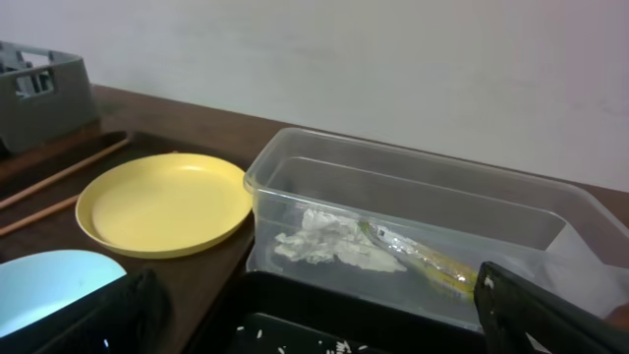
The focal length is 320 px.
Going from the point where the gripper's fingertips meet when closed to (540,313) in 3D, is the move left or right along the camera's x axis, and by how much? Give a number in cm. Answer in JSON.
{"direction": "right", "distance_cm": 5.0}

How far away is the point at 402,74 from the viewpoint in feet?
1.775

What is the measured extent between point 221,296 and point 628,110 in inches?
25.03

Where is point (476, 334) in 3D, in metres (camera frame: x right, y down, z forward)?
(0.123, 0.120, 0.237)

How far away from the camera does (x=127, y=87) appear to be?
0.683 metres

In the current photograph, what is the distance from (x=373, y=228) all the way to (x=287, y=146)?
0.440 feet

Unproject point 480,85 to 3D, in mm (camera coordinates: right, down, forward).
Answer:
(276, -148, 520)

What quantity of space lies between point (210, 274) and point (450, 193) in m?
0.261

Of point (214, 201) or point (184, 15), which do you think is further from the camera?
point (184, 15)

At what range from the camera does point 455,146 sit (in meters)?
0.576

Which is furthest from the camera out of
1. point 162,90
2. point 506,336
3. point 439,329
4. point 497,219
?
point 162,90

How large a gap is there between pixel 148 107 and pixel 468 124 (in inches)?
23.49

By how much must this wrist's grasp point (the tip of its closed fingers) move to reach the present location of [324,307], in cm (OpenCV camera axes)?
(1.1, 7.0, 15.8)

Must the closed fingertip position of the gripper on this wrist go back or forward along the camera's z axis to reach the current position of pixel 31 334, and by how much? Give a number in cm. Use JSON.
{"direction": "back", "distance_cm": 3.7}

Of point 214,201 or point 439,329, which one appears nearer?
point 439,329

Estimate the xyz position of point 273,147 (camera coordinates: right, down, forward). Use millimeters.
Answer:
(-36, -26, 306)

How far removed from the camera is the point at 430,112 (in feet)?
1.833

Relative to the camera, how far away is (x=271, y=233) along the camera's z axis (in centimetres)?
27.6

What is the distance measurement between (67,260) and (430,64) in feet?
1.756

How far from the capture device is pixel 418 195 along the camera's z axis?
1.171ft

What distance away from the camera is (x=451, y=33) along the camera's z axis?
0.496m

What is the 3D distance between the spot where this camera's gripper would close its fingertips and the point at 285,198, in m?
0.155

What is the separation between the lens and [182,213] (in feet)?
1.171

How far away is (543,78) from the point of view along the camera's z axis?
0.493 meters

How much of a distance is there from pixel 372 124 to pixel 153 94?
466 mm

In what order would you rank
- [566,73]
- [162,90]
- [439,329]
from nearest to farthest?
[439,329]
[566,73]
[162,90]

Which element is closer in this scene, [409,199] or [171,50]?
[409,199]
